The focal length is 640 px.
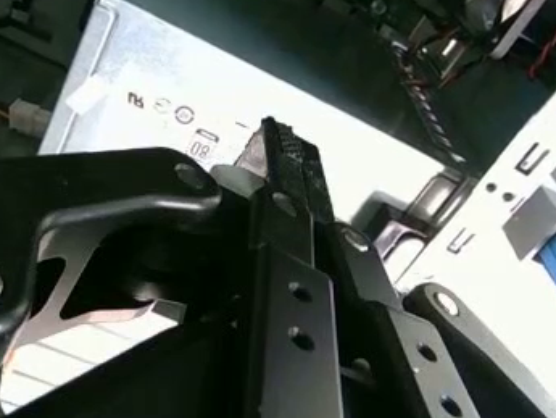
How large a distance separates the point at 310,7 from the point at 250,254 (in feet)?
0.820

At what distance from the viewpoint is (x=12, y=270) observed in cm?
7.5

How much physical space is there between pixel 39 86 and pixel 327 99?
0.185 metres

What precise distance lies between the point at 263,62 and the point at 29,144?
130 millimetres

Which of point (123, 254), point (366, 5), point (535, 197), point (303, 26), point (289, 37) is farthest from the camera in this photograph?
point (535, 197)

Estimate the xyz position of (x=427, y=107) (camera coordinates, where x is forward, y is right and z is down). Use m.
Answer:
(0.276, 0.063, -0.043)

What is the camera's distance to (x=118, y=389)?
7.2 cm

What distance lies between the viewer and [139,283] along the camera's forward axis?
0.108 metres

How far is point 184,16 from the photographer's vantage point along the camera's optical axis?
8.33 inches

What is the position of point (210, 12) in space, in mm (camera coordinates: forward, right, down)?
(231, -25, -72)

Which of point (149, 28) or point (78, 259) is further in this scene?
point (149, 28)

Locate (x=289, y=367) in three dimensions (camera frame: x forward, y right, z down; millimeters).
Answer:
(77, 1, 19)

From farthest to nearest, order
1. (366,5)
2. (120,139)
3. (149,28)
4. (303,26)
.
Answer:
(366,5) > (303,26) > (120,139) > (149,28)

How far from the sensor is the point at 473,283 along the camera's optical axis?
45.6cm

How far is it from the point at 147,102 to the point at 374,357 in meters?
0.143

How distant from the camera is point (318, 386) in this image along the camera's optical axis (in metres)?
0.076

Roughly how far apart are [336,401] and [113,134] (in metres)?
0.164

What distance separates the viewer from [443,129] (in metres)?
0.258

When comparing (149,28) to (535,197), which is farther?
(535,197)

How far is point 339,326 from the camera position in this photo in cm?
10.8

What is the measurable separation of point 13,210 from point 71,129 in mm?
141

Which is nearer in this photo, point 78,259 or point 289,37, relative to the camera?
point 78,259

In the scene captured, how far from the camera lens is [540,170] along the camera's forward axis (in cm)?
21.3
